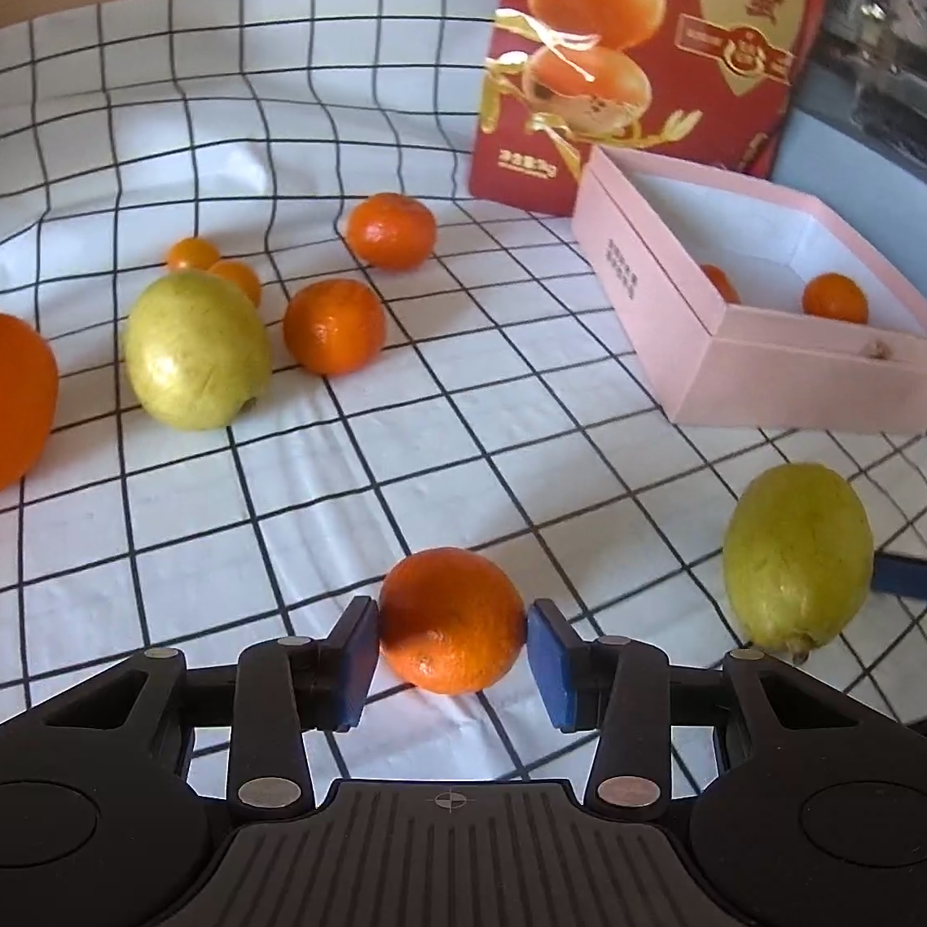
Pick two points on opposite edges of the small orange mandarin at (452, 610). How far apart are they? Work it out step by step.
Real span ≈ 3.5 cm
Opposite edges: (452, 547), (452, 696)
Apparent span = 696 − 547 = 149 px
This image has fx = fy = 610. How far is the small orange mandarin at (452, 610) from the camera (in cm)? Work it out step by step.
Distance = focal length × real span / apparent span = 610 × 3.5 / 149 = 14.3 cm
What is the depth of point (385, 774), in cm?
16.0
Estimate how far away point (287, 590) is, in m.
0.20
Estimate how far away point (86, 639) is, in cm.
17.4
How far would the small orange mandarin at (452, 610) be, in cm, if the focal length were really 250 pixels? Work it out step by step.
Distance = focal length × real span / apparent span = 250 × 3.5 / 149 = 5.9 cm
